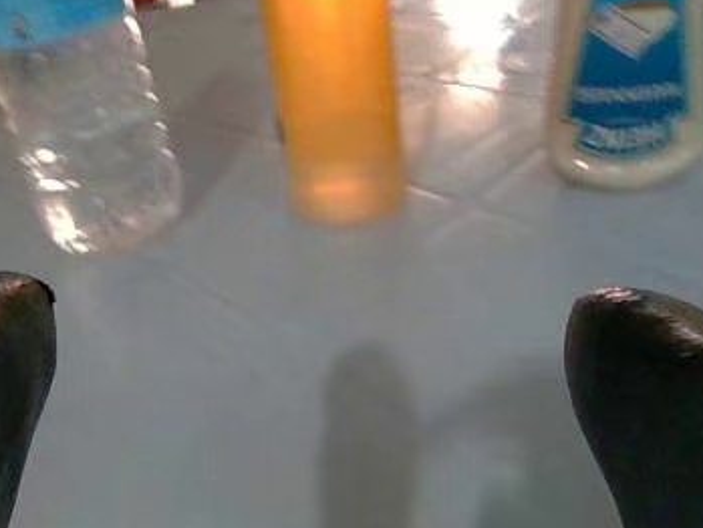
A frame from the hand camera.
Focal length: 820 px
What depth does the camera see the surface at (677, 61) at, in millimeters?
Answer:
That's 300 millimeters.
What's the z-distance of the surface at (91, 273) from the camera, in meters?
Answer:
Around 0.329 meters.
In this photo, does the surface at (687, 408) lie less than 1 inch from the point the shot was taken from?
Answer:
No.
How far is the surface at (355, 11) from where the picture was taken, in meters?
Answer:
It's roughly 0.286 meters from the lens.
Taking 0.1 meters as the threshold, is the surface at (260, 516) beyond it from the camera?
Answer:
Yes.
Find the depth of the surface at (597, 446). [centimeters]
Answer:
About 9.8 centimeters from the camera.
